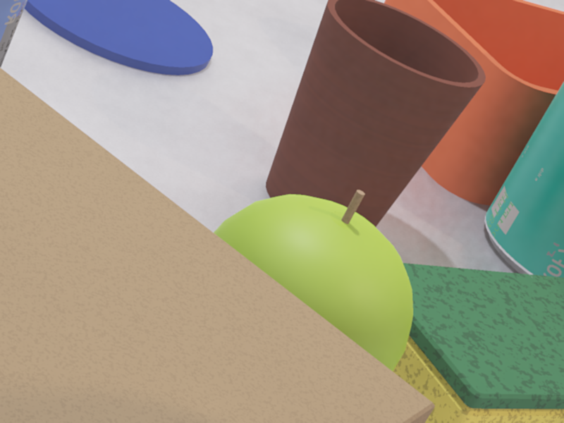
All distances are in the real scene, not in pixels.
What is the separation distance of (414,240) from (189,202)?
105 millimetres

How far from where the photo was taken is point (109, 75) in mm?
583

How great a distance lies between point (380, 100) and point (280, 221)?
12.0 centimetres

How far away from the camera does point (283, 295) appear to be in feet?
1.220

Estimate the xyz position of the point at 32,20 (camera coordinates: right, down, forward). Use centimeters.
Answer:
(-10.3, -7.9, 59.7)

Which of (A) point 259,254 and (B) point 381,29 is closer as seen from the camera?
(A) point 259,254

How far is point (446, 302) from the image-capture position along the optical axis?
476 mm

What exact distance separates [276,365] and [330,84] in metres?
0.196

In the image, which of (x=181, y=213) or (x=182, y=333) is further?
(x=181, y=213)

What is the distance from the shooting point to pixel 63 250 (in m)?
0.343

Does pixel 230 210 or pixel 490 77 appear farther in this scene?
pixel 490 77

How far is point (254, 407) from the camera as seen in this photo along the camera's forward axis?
32.2 cm

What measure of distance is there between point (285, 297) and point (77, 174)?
0.063 m

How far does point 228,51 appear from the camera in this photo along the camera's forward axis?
0.665 metres

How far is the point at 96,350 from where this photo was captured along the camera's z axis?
0.315 m

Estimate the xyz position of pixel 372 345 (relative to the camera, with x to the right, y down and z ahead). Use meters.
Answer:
(0.025, 0.037, 0.400)

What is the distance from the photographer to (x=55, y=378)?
299 millimetres

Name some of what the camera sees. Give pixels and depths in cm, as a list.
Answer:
- cup (371, 106): 51.3 cm
